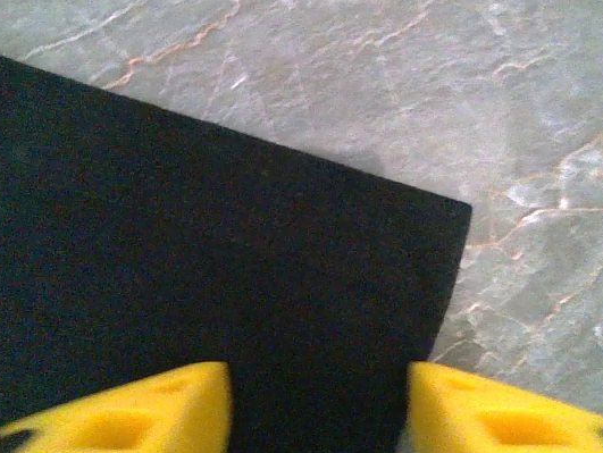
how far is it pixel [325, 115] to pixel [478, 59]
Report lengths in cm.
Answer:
3.4 centimeters
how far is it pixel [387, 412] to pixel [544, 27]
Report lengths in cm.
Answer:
8.7 centimeters
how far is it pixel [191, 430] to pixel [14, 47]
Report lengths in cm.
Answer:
8.4 centimeters
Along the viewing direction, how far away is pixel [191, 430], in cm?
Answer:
6.9 centimeters
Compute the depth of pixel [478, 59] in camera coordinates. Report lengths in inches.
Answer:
3.6 inches
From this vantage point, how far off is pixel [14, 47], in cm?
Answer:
9.2 centimeters
